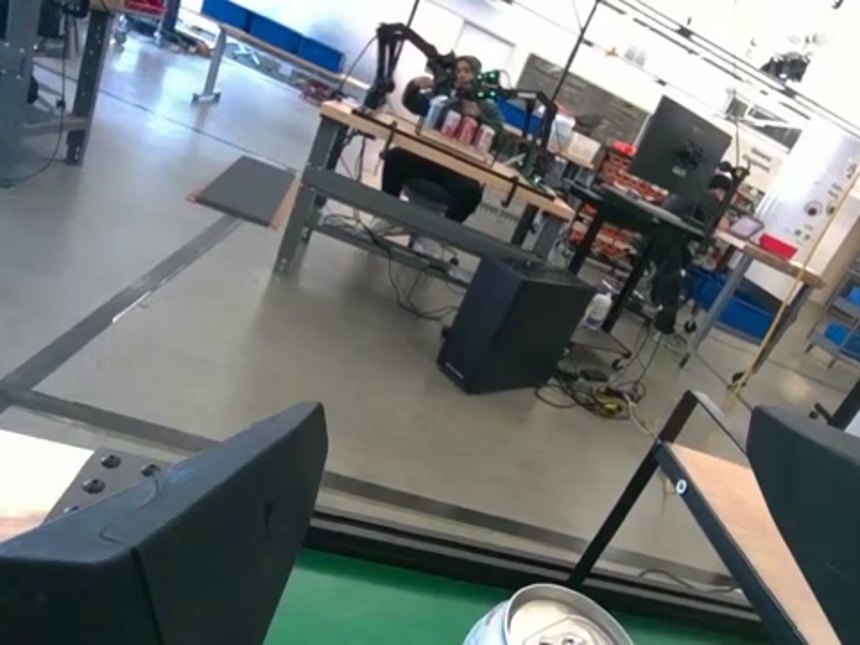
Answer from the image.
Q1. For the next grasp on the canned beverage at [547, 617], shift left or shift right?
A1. Right

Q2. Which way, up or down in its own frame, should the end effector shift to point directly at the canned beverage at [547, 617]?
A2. Down

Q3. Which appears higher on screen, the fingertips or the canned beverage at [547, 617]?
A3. The fingertips

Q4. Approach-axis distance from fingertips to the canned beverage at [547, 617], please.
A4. Approximately 5.4 centimetres

